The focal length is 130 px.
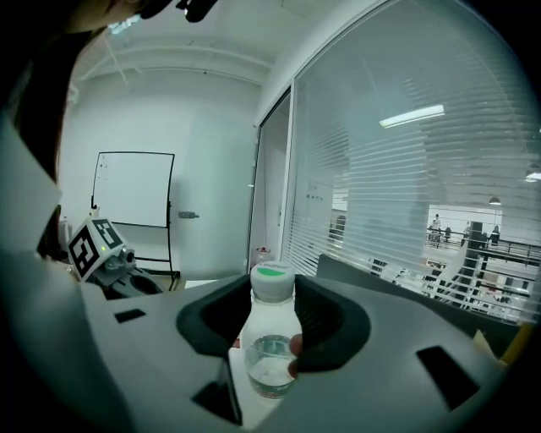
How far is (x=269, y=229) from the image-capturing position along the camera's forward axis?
2.12 m

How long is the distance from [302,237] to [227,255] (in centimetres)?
124.3

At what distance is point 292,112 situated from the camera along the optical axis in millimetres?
856

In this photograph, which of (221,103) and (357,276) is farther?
(221,103)

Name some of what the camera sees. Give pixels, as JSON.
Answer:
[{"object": "clear green-capped bottle", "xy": [270, 334]}]

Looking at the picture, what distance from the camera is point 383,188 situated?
14.35 inches

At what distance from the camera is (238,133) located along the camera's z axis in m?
1.59

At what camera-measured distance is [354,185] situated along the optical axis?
1.551ft

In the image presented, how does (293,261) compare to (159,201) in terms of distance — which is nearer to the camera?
(293,261)

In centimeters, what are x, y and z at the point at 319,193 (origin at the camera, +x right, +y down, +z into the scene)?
(25.7, -10.5, 65.1)

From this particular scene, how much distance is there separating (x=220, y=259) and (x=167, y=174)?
1.26 metres

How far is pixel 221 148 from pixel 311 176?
135.4cm

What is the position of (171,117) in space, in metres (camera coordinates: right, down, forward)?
(-1.343, -1.268, 1.196)

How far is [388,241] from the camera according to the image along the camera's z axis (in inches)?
13.42

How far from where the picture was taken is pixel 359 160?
0.44 metres

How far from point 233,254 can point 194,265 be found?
530mm

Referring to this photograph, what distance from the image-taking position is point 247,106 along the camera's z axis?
1608mm

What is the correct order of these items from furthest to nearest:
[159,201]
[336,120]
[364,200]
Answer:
[159,201], [336,120], [364,200]
